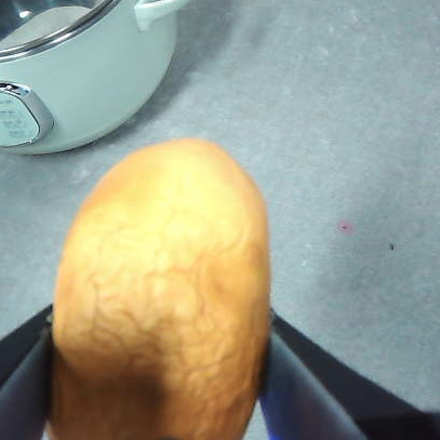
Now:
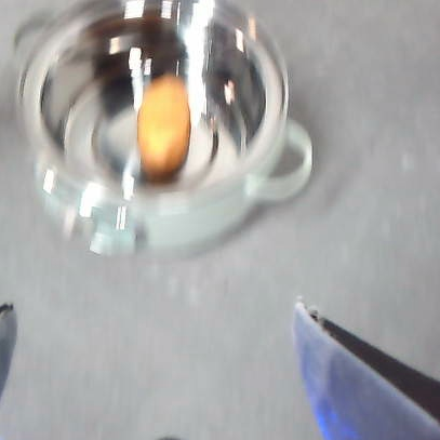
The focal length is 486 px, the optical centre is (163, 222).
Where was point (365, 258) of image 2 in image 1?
[309, 87]
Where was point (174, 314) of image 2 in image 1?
hidden
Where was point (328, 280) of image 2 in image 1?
[274, 120]
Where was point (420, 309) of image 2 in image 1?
[382, 118]
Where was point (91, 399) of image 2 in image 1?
hidden
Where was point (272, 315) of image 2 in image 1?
hidden
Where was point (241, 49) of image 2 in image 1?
out of view
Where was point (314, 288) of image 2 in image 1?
[261, 132]
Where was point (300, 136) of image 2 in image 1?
out of view
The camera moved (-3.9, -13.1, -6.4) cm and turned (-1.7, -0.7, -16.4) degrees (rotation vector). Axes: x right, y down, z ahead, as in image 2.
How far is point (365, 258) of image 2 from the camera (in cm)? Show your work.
In image 1: (309, 87)
Lens distortion: small
Without the rotation = (309, 87) rotated by (1.7, 0.7, 16.4) degrees = (351, 119)
Shift in y = 119 - 258 = -139 px
Pixels from centre = 119 - 222 = -103 px
Depth = (focal length · move down - pixels from centre · move ahead) / shift = (486 · (-13.1) - (-103) · (-6.4)) / (-139) = (-6366.6 - 659.2) / (-139) = -7025.8 / (-139) = 50.5 cm
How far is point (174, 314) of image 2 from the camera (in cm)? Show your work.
In image 1: hidden, so can't triangulate
Estimated depth ≈ 48.7 cm
